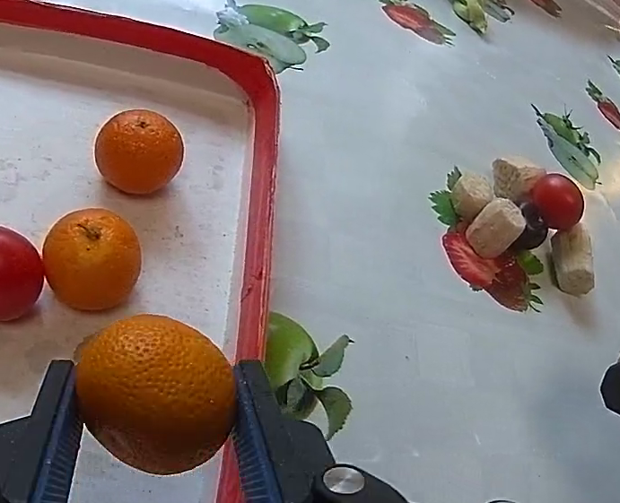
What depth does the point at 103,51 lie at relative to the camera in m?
0.26

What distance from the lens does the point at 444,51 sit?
43.7 cm

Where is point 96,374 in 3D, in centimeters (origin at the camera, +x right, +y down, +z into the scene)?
(-3.9, 2.3, 9.6)

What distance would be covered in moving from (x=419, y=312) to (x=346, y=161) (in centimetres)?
9.2

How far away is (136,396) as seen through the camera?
0.311 ft

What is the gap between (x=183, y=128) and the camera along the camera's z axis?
26.2 centimetres

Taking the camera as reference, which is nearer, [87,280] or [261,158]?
[87,280]

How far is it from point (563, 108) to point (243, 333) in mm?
428

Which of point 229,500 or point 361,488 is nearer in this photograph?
point 361,488

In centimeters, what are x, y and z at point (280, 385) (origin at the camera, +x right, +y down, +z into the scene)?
(-1.0, 5.0, 20.2)

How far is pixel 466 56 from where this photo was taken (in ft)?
1.48

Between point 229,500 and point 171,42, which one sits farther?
point 171,42

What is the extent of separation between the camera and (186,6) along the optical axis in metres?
0.34

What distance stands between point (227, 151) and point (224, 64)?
5.1 centimetres

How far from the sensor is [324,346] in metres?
0.22

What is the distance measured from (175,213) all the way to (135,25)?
11.0 centimetres

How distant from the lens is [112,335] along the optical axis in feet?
0.33
